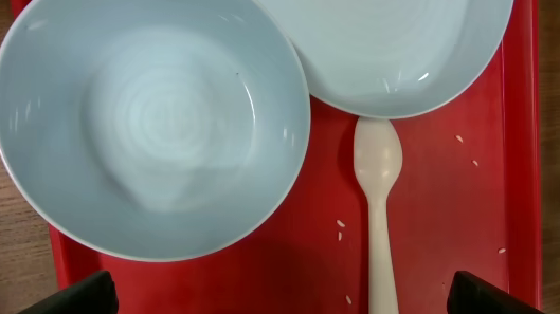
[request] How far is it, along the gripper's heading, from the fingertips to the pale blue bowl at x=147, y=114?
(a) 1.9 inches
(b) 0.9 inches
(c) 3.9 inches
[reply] (c) 3.9 inches
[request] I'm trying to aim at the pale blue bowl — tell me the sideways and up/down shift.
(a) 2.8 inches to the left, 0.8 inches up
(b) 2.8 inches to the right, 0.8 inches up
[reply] (a) 2.8 inches to the left, 0.8 inches up
